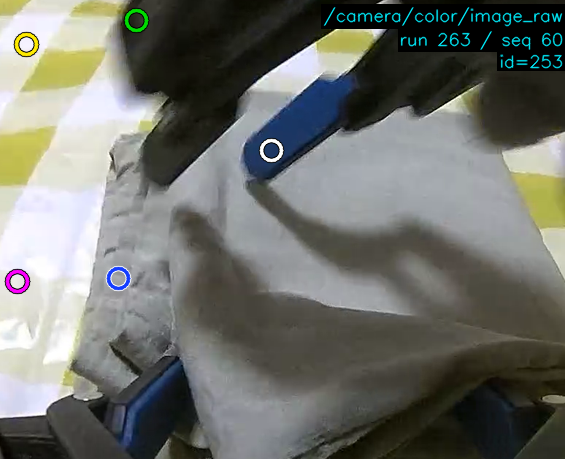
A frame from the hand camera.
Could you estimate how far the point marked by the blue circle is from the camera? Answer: 19.6cm
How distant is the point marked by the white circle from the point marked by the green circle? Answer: 9.7cm
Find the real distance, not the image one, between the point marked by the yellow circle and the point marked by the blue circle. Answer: 29.8cm
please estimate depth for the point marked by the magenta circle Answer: 22.7cm
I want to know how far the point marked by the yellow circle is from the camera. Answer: 39.2cm
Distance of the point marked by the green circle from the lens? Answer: 10.2cm
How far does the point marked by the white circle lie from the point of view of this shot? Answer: 19.5cm
